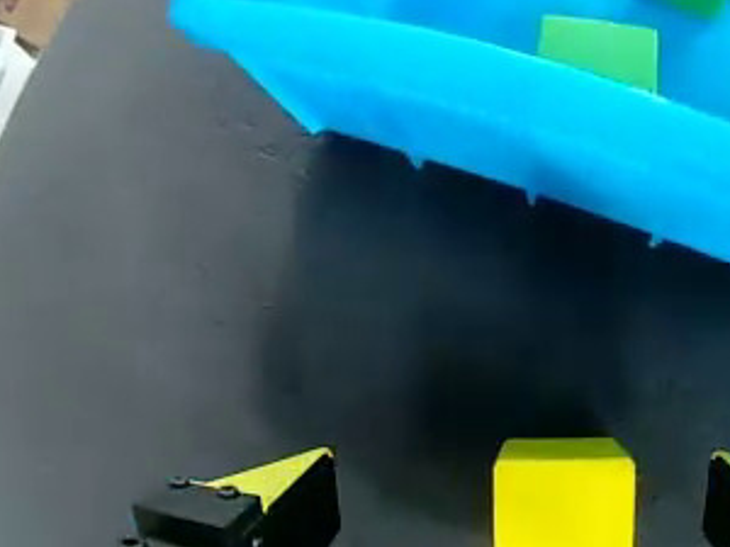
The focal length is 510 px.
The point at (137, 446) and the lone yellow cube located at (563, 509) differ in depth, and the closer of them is the lone yellow cube located at (563, 509).
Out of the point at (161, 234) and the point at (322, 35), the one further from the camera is the point at (161, 234).
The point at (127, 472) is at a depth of 16.7 cm.
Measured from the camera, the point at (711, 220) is 8.8 cm away.
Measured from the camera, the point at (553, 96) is 6.8 cm away.
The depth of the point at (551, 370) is 12.6 cm.
